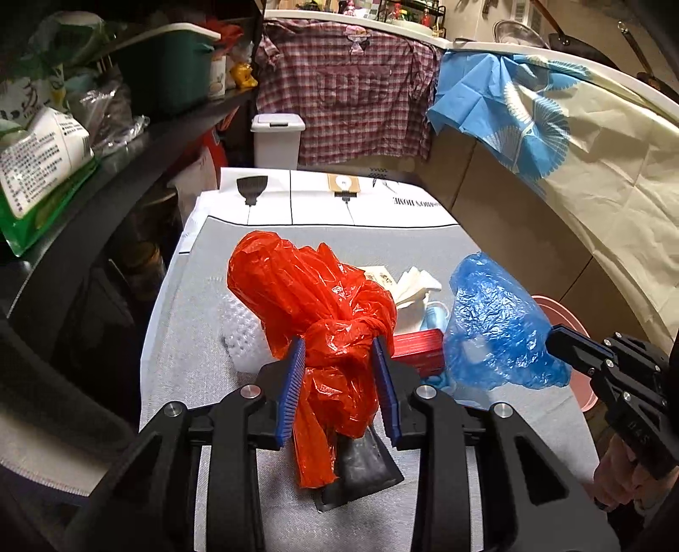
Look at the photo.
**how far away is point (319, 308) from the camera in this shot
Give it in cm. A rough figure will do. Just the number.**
12

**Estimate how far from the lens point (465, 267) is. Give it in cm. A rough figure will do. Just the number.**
17

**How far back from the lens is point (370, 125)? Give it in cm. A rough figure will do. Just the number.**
103

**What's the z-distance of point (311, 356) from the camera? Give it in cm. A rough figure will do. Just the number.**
11

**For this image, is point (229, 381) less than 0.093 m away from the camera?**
No

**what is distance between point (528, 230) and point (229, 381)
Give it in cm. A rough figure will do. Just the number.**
79

